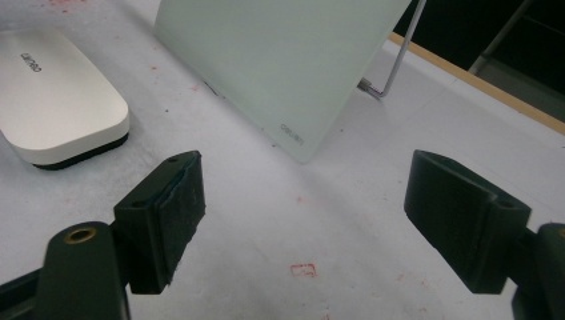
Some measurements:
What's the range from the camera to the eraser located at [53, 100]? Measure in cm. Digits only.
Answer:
16.8
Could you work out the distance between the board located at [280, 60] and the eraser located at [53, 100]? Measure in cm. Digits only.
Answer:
14.2
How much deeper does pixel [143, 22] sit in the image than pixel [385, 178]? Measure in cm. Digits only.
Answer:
8.0
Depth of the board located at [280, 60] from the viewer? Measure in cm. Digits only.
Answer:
20.6
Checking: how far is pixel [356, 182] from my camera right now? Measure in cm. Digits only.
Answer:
21.2
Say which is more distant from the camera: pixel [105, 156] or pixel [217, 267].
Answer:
pixel [105, 156]
